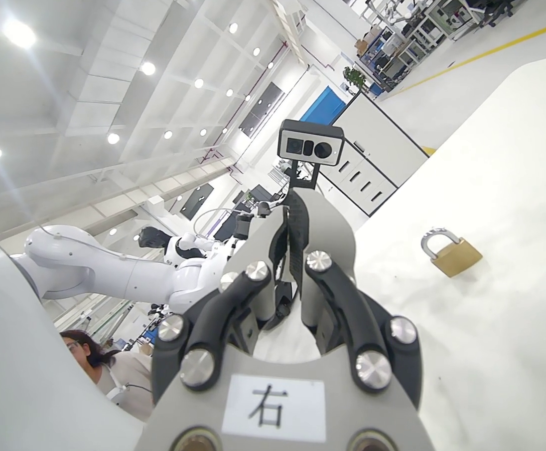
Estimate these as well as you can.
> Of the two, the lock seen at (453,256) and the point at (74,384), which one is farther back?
The point at (74,384).
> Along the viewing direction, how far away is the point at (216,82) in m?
~5.46 metres.
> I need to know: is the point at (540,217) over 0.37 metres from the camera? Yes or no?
No.
